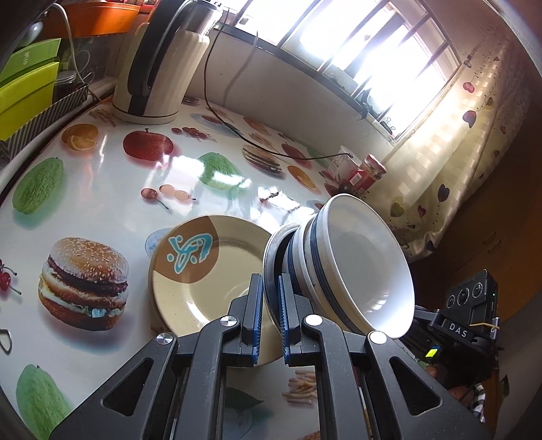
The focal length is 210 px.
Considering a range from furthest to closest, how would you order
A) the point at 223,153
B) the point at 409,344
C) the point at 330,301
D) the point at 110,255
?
the point at 223,153
the point at 409,344
the point at 110,255
the point at 330,301

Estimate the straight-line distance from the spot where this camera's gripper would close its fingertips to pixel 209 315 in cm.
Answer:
6.5

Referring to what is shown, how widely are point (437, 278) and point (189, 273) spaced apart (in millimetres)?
1177

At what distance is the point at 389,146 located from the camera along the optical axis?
669mm

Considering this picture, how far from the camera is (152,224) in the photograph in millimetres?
196

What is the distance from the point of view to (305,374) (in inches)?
7.15

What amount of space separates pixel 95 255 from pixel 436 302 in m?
1.280

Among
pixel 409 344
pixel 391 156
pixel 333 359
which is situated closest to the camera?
pixel 333 359

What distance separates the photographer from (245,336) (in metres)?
0.073

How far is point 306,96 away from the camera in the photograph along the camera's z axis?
1.683 ft

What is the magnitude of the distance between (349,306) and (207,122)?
44.3cm

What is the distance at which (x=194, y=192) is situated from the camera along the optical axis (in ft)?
0.844

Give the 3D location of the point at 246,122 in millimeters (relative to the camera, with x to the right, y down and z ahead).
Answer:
(-62, -281, 506)

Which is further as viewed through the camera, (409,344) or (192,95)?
(192,95)

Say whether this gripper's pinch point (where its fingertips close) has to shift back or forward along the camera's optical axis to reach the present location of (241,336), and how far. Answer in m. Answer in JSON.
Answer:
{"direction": "back", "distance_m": 0.057}

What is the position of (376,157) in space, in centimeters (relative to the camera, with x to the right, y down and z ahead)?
(42.0, -27.3, 70.6)

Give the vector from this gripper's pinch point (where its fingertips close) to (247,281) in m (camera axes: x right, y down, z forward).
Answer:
(-0.020, 0.017, 0.063)

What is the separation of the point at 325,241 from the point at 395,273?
10.3 cm

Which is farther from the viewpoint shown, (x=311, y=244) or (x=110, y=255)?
(x=110, y=255)

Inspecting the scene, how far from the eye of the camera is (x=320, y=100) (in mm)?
524

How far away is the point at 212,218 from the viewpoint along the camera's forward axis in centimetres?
20.6

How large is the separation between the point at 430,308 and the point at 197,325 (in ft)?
3.895

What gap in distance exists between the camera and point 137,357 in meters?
0.051

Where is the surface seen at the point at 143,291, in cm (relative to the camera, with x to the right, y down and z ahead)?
(-11.1, 5.6, 15.3)

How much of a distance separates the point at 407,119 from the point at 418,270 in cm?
78.3

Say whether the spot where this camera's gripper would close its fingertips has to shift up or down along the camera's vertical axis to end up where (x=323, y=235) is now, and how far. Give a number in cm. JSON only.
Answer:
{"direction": "up", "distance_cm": 3.1}

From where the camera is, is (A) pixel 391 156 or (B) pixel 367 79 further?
(A) pixel 391 156
